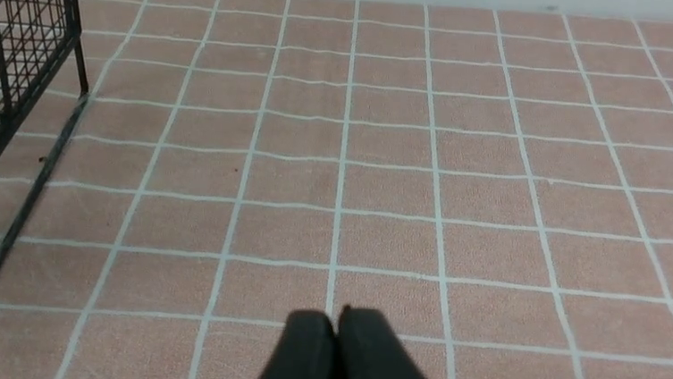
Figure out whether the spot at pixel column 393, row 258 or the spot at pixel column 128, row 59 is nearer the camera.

the spot at pixel column 393, row 258

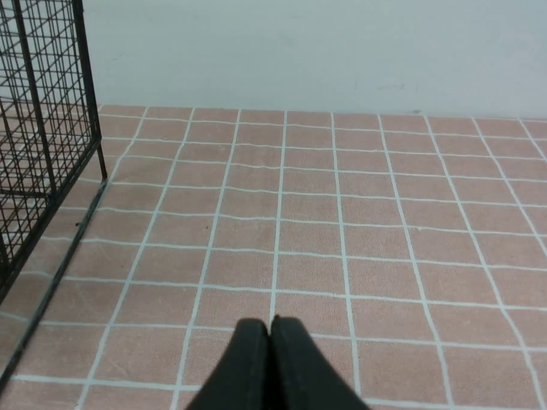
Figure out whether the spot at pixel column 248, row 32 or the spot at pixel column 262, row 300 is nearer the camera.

the spot at pixel column 262, row 300

